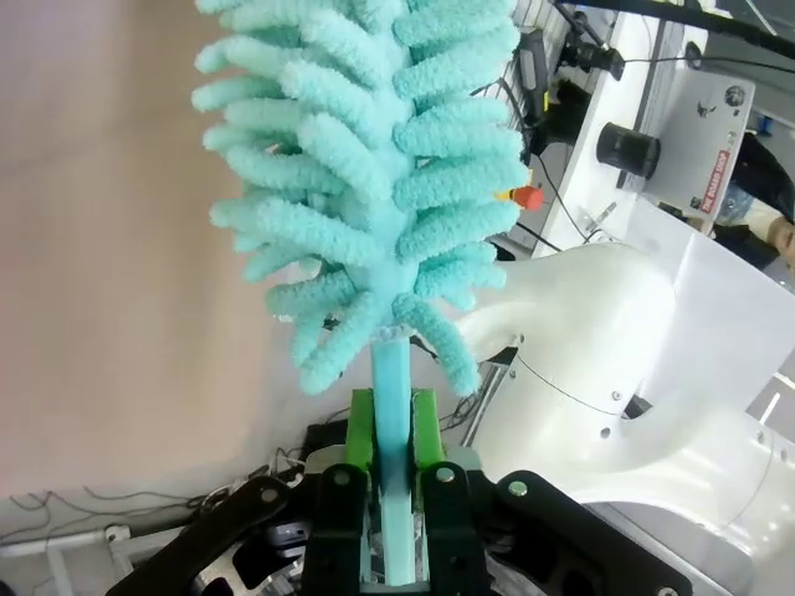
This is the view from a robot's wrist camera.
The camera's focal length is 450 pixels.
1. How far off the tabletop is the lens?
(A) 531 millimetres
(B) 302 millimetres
(B) 302 millimetres
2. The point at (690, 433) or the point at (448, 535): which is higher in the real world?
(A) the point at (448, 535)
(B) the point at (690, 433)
(B) the point at (690, 433)
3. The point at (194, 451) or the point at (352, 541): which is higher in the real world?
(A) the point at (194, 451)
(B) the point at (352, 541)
(B) the point at (352, 541)
